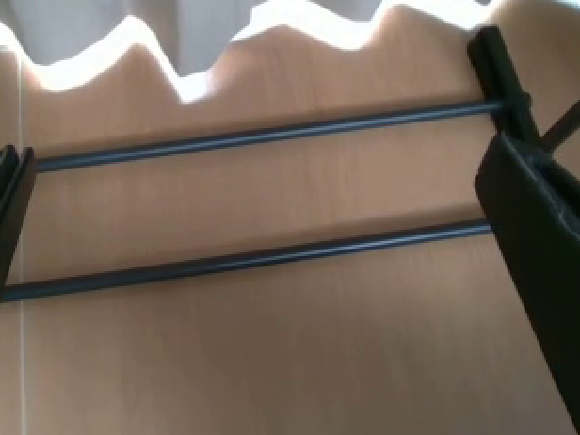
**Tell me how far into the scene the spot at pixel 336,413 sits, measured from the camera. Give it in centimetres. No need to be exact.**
approximately 71 centimetres

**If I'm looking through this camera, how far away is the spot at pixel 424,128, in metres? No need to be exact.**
approximately 0.86 metres

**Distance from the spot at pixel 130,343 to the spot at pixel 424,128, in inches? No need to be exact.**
approximately 19 inches

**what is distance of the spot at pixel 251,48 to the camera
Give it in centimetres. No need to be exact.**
approximately 88 centimetres

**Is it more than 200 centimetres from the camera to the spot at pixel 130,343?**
no

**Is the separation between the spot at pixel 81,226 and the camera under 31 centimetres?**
no

